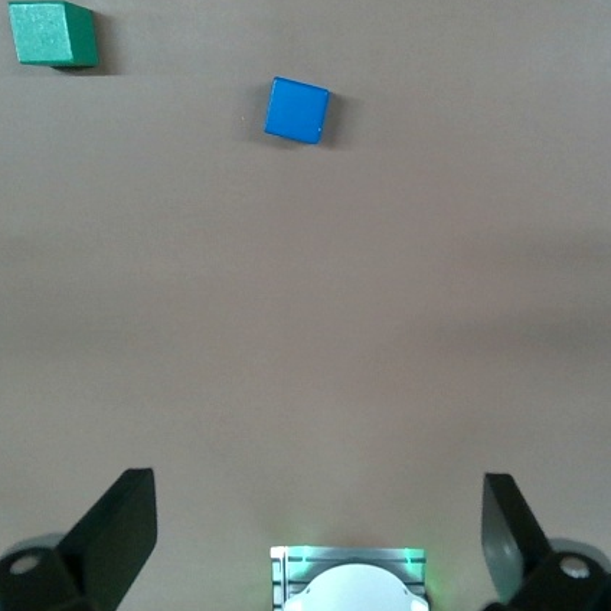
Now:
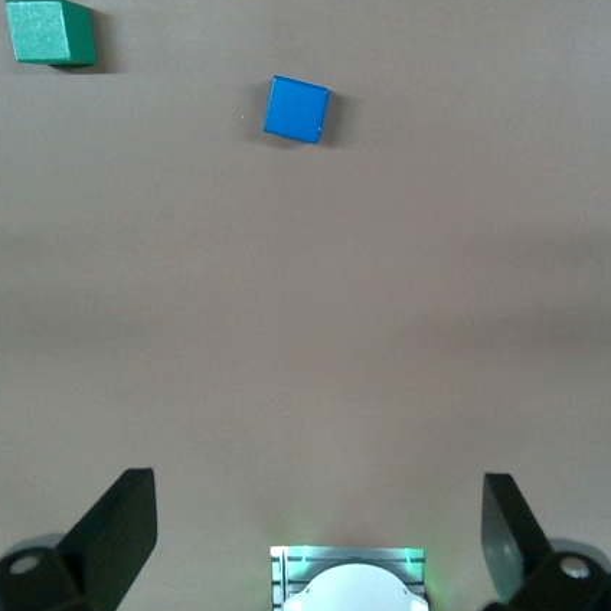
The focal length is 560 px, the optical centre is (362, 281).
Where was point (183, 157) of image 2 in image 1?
[184, 158]
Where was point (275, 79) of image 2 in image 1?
[276, 81]
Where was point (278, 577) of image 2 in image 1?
[279, 577]
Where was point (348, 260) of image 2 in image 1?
[348, 260]
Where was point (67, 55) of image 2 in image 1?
[69, 57]
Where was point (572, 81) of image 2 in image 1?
[571, 82]
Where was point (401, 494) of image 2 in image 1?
[401, 495]
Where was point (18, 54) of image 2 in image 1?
[20, 55]
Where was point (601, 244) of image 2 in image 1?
[600, 244]
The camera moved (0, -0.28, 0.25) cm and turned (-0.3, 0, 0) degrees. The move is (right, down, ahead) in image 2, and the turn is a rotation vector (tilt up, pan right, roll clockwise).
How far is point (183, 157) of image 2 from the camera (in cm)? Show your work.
In image 1: (184, 158)
Lens distortion: small
With the camera's turn undone = (184, 158) rotated by (0.3, 0, 0) degrees = (184, 155)
Shift in y = 155 - 157 = -2 px, too small to triangulate
Depth ≈ 55.0 cm
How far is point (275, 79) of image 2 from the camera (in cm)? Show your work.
In image 1: (276, 81)
Lens distortion: small
With the camera's turn undone = (276, 81) rotated by (0.3, 0, 0) degrees = (276, 78)
Shift in x = 276 - 275 = 1 px, too small to triangulate
Depth ≈ 48.7 cm
